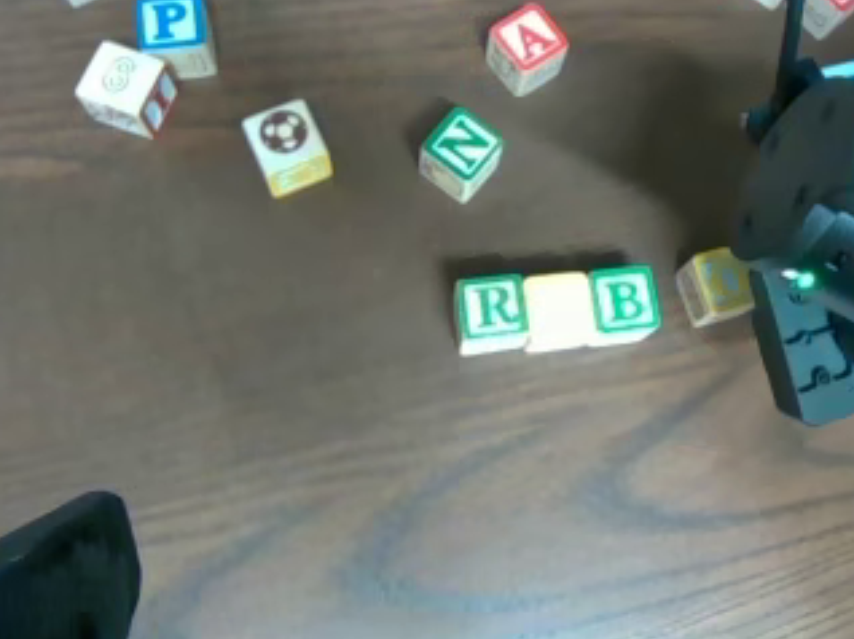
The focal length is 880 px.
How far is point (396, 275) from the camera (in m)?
0.420
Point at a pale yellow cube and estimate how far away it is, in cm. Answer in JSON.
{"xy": [559, 291], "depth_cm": 38.7}
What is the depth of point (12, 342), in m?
0.383
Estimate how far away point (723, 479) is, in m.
0.417
